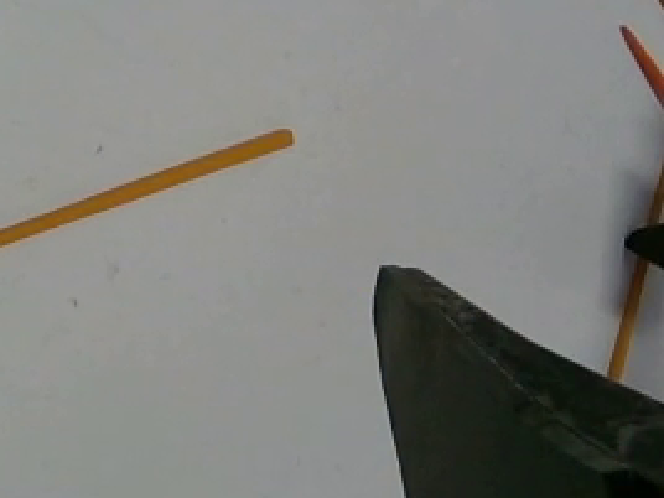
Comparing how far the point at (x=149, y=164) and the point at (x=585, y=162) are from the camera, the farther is the point at (x=585, y=162).
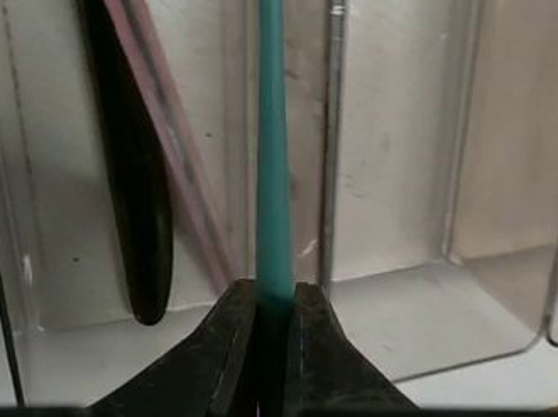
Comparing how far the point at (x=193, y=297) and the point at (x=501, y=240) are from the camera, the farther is the point at (x=501, y=240).
